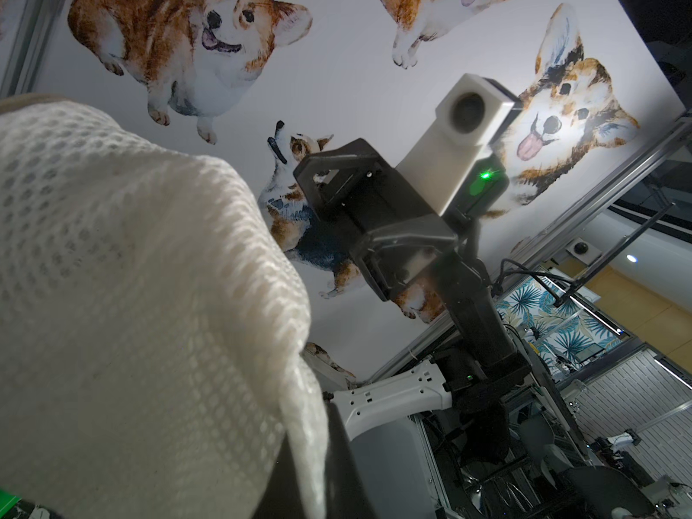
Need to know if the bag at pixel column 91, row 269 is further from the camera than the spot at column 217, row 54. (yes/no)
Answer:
no
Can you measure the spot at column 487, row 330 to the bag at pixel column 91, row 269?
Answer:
roughly 47.2 cm
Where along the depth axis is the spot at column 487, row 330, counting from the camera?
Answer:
roughly 45.2 cm
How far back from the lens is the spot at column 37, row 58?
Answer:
roughly 47.6 cm
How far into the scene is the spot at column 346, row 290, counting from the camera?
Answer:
roughly 76.4 cm
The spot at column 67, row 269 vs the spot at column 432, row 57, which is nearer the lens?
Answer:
the spot at column 67, row 269
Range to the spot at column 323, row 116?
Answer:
roughly 58.8 cm
